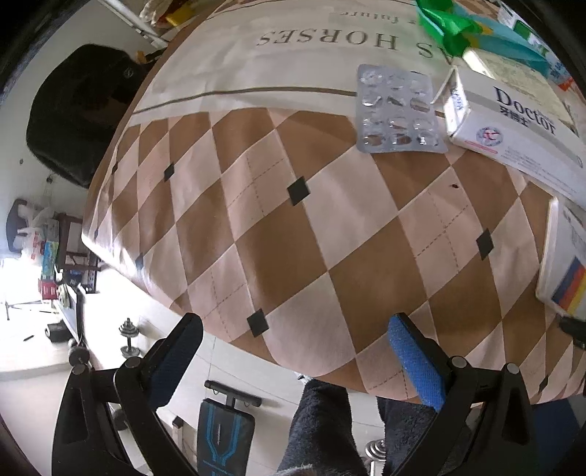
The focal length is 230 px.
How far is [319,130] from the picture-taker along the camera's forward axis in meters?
0.12

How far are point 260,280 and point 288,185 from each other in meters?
0.06

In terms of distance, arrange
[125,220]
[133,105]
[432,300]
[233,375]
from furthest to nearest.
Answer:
[233,375] → [133,105] → [125,220] → [432,300]

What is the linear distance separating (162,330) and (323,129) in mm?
1299

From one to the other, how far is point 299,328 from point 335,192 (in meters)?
0.08

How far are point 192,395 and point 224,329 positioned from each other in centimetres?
124.5

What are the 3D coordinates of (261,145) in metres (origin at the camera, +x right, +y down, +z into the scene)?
(-0.021, -0.069, 0.134)

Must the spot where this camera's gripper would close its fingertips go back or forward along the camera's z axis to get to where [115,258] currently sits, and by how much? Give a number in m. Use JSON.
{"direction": "forward", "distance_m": 0.034}

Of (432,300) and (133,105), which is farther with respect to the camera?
(133,105)

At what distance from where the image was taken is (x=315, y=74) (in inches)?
5.02

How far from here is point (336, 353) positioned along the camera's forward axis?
11.2cm

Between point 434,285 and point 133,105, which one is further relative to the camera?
point 133,105

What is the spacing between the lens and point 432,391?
2.24 inches

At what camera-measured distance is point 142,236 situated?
154 millimetres

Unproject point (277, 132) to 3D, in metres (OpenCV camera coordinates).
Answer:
(-0.011, -0.078, 0.133)

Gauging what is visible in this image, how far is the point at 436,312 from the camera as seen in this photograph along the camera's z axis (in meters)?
0.10

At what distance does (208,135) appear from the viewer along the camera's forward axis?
147 millimetres

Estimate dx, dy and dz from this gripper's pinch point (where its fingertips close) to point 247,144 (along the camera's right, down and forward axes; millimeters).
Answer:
(-32, -107, 7)

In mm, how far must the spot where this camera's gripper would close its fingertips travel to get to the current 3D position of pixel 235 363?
953

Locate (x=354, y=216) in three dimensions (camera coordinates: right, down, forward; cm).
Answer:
(3.3, -1.8, 11.6)

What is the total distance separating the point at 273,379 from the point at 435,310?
93.7 cm

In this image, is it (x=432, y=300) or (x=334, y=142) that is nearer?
(x=432, y=300)

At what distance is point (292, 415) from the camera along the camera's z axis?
0.82m

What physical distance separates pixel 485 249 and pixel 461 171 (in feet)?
0.16

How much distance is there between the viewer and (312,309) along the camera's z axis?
0.382 ft

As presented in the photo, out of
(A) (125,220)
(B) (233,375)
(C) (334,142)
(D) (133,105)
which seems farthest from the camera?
(B) (233,375)

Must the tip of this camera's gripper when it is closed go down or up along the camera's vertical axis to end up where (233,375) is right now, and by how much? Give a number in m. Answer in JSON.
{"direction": "down", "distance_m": 0.559}
